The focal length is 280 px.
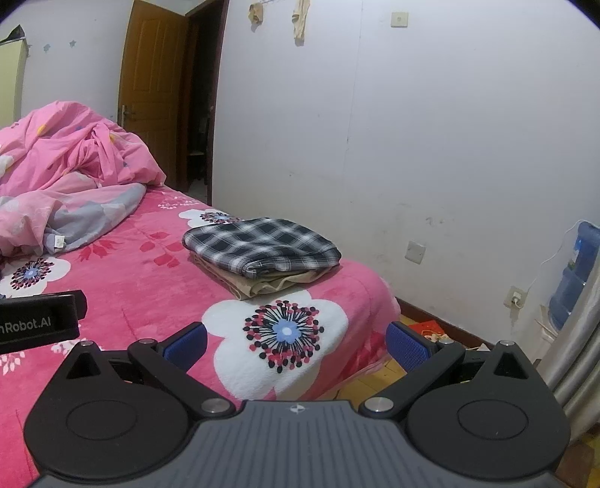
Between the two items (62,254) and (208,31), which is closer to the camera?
(62,254)

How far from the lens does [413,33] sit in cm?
82.4

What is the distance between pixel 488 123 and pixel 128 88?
2305mm

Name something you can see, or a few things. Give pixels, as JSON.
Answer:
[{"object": "blue water bottle", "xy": [578, 277]}]

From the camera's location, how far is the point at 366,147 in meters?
1.17

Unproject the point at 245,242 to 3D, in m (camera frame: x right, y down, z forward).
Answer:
(-0.102, -0.032, 0.521)

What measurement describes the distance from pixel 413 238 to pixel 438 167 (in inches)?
12.96

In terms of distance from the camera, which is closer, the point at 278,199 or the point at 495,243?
the point at 495,243

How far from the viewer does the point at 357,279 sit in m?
0.55

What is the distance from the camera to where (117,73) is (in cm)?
156.5

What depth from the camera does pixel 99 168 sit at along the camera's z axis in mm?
807

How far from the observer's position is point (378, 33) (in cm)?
91.9

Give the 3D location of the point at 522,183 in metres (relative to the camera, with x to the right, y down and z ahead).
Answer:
(0.820, -0.277, 0.769)

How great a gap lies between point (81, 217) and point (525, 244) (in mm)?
1455

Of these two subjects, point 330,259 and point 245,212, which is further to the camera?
point 245,212

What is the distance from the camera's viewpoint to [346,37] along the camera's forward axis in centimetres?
101.7

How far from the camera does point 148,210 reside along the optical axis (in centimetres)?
81.8

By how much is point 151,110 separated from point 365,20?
1822 millimetres
